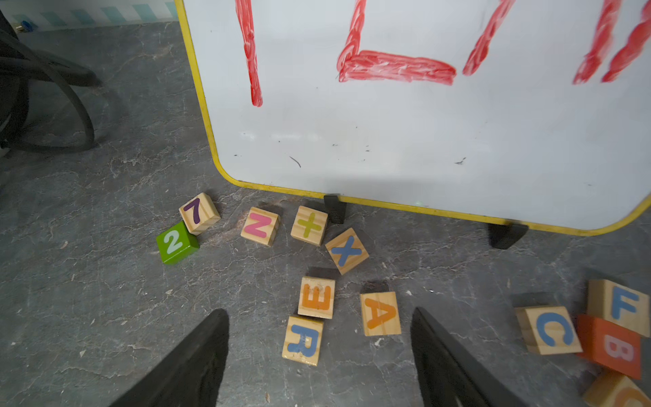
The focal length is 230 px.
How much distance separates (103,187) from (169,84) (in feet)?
0.495

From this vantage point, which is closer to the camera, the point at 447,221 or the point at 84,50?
the point at 447,221

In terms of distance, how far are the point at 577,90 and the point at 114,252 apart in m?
0.410

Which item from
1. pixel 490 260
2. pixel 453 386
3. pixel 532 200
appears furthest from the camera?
pixel 490 260

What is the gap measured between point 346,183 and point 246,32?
12.8 centimetres

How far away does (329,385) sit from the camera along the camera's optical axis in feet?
0.615

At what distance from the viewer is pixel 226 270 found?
0.226m

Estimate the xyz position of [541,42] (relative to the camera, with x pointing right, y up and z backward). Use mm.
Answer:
(129, 84, -131)

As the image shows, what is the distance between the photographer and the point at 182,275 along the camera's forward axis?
228 mm

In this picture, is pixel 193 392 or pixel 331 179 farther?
pixel 331 179

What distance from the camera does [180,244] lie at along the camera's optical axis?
8.77 inches

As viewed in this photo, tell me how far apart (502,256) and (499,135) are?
10.9 cm

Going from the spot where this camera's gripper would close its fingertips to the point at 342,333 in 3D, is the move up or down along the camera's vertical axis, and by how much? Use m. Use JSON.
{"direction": "down", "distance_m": 0.060}

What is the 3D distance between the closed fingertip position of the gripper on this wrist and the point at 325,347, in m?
0.123

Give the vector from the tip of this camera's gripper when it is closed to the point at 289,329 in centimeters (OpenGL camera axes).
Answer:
(-2.6, -5.3, -9.6)

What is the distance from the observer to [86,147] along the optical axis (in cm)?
28.1

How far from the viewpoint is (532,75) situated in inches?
5.52

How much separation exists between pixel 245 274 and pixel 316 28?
0.201m

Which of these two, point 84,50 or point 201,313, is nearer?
point 201,313

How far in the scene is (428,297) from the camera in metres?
0.202

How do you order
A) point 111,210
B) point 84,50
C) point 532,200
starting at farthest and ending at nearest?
point 84,50
point 111,210
point 532,200

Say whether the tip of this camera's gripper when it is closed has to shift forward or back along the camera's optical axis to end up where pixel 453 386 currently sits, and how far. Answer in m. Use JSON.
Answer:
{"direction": "back", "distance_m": 0.028}

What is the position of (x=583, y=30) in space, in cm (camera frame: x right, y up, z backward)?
(14.6, 8.6, -12.6)

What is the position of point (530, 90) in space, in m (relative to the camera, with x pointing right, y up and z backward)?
(0.134, 0.063, -0.144)

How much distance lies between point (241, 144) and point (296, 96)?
6.6cm

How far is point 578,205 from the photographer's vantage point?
177 millimetres

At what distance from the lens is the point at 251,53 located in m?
0.162
